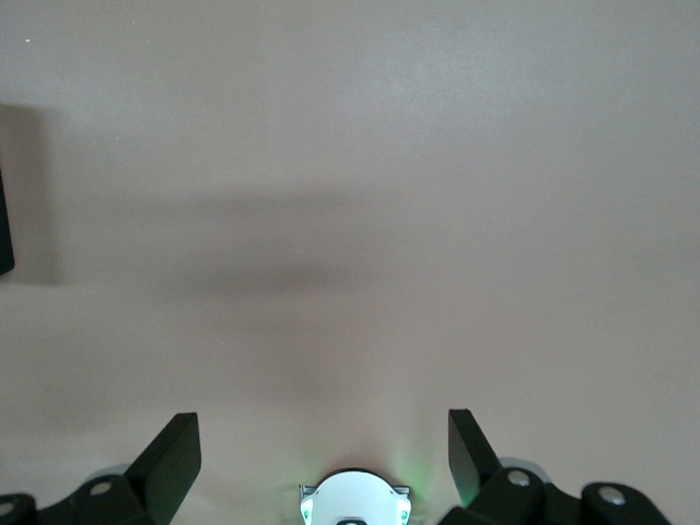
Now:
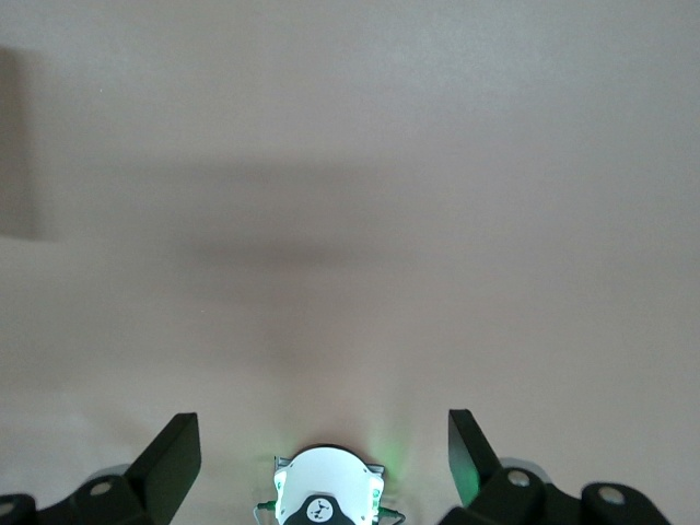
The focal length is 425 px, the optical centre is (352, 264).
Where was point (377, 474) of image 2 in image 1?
[404, 495]
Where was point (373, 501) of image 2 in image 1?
[402, 523]
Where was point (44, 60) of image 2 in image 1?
[63, 115]
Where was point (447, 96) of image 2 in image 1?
[446, 122]
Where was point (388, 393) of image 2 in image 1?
[409, 412]
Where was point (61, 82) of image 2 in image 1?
[79, 134]
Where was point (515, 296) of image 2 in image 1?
[526, 307]
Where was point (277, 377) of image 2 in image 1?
[298, 404]
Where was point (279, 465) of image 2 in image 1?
[304, 493]
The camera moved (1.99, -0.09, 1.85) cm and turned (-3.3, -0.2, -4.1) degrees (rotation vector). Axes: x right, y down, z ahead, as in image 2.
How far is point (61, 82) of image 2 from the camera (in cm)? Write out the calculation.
Same point in image 1: (79, 134)
Lens distortion: small
Without the rotation = (79, 134) rotated by (3.3, 0.2, 4.1) degrees = (86, 87)
Parallax in x = 86 - 61 = 25 px
Pixels from centre = 86 - 352 = -266 px
Depth = (focal length · move right - pixels from centre · move ahead) / parallax = (425 · 1.99 - (-266) · 1.85) / 25 = (845.75 - (-492.1)) / 25 = 1337.85 / 25 = 53.5 cm
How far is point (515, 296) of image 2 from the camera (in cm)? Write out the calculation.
Same point in image 1: (526, 307)
Lens distortion: small
Without the rotation = (526, 307) rotated by (3.3, 0.2, 4.1) degrees = (524, 295)
Parallax in x = 524 - 515 = 9 px, too small to triangulate
Estimated depth ≈ 58.7 cm
